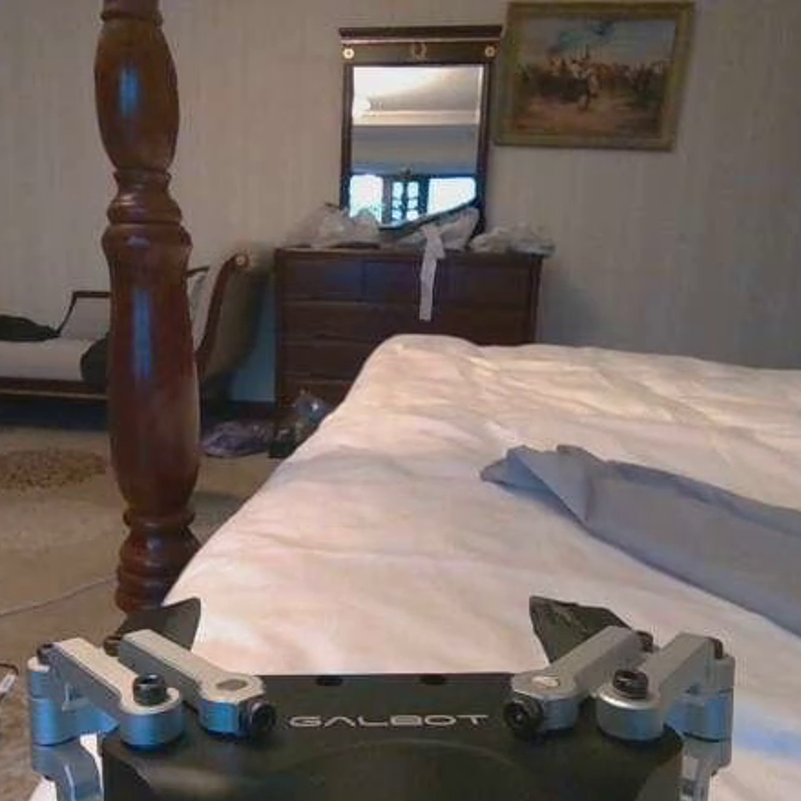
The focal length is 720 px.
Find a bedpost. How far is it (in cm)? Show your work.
Position in the image: (148, 311)
Endpoints: (110, 307), (189, 304)
Size in pixels = √((189 − 110)² + (307 − 304)²) = 79 px
True size ≈ 7.8 cm
Distance from the camera = focal length × true size ÷ size in pixels = 720 × 7.8 ÷ 79 = 71.1 cm
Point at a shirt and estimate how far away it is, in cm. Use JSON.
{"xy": [736, 546], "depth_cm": 44.6}
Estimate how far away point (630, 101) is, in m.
3.301
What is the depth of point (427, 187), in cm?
347.3
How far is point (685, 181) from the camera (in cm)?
334.9
